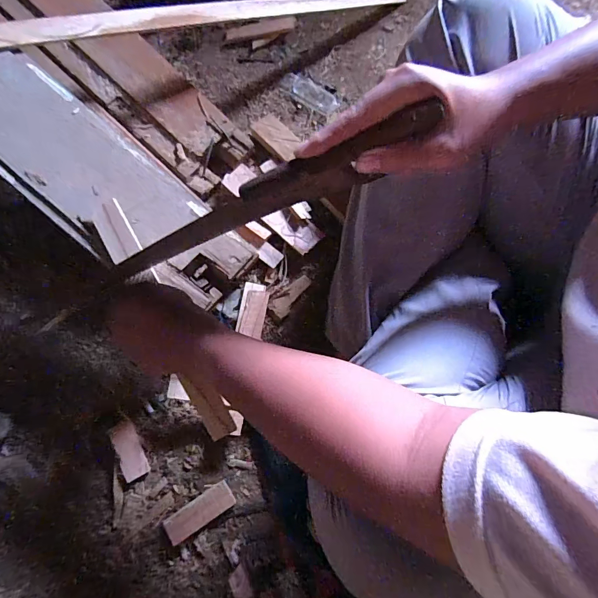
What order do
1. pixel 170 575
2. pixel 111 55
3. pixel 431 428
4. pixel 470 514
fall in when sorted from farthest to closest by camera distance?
pixel 111 55, pixel 170 575, pixel 431 428, pixel 470 514

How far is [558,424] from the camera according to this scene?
0.203 meters

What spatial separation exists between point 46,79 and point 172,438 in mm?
502

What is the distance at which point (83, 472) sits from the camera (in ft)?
1.668

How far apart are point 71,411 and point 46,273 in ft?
0.714

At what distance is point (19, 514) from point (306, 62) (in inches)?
35.77

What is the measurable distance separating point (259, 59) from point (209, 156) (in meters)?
0.273

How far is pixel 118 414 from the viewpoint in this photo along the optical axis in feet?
1.746

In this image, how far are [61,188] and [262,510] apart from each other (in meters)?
0.483

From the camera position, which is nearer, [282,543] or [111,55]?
[282,543]

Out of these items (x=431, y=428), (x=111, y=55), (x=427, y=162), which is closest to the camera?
(x=431, y=428)

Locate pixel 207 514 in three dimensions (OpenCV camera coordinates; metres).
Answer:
(-0.124, 0.290, 0.494)

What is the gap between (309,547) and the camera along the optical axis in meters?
0.483

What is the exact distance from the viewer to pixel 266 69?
725 millimetres

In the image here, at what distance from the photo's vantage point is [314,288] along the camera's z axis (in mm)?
586

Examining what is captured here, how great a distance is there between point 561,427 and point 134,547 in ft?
1.753

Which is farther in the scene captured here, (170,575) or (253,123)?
(253,123)

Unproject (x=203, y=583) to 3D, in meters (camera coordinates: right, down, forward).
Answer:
(-0.127, 0.374, 0.483)

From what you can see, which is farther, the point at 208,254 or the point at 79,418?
the point at 79,418

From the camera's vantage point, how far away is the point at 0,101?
0.423 metres

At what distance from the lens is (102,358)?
1.848 feet

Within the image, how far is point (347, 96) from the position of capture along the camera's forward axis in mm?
705

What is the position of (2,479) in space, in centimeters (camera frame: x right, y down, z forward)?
(-41.5, 25.2, 50.3)
